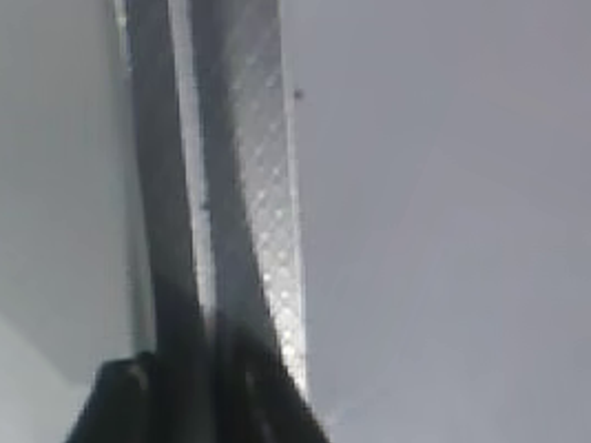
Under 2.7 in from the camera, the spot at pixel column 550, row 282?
no
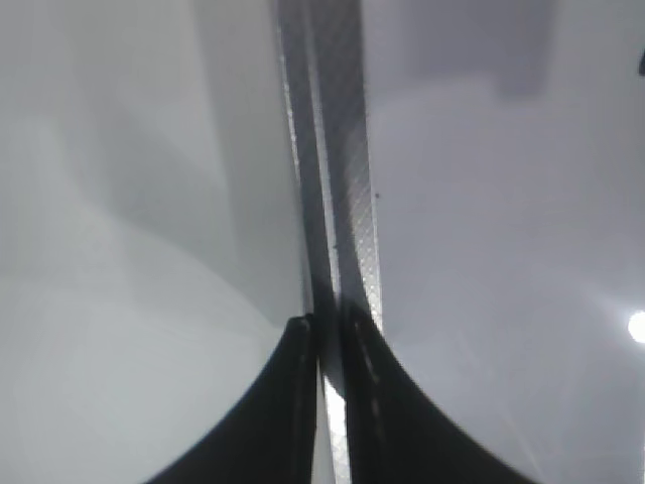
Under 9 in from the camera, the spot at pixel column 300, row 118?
yes
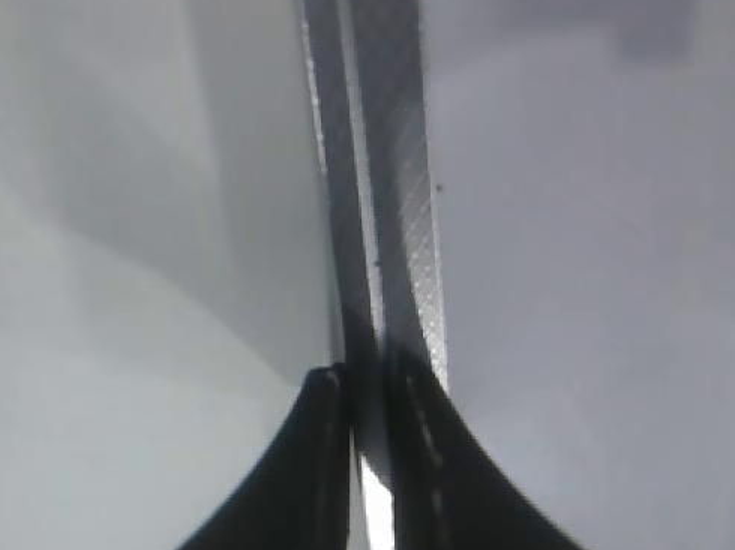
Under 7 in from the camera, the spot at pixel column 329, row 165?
yes
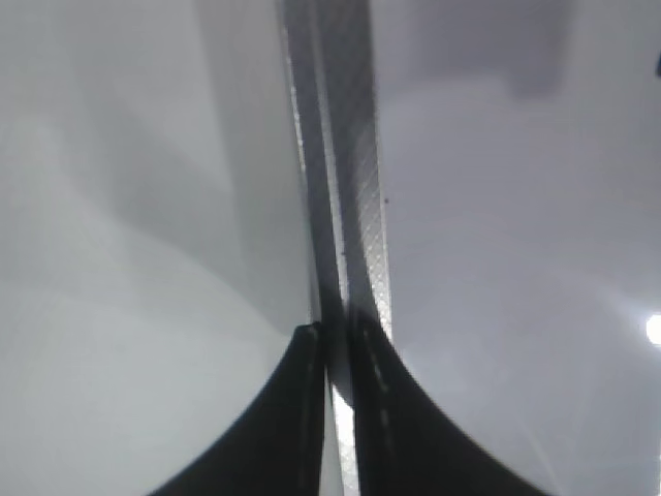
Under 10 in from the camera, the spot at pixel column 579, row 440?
yes
